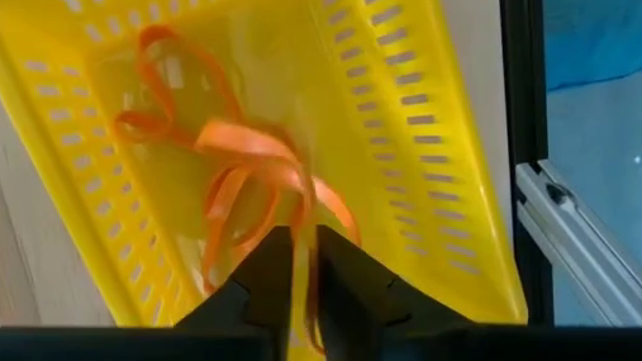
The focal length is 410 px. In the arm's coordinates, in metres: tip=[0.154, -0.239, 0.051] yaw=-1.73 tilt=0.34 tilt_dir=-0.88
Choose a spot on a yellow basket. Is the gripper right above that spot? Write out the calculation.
Yellow basket: pixel (313, 14)
Spot straight below the gripper: (266, 213)
Gap right in the picture ≈ 0.020 m
Gap up in the picture ≈ 0.076 m
Picture right, in the arm's axes = (cos(yaw), sin(yaw)) = (cos(-1.73), sin(-1.73)) = (-0.159, -0.987)
Picture up, in the arm's axes = (-sin(yaw), cos(yaw)) = (0.987, -0.159)
Move = gap right · picture right + gap up · picture up = 0.020 · (-0.159, -0.987) + 0.076 · (0.987, -0.159) = (0.072, -0.032) m
Goal = tip + move = (0.154, -0.239) + (0.072, -0.032) = (0.226, -0.271) m
Length of the move = √(0.072² + (-0.032)²) = 0.079 m
Lined up (within 0.02 m)? 0.079 ≥ 0.02, so no
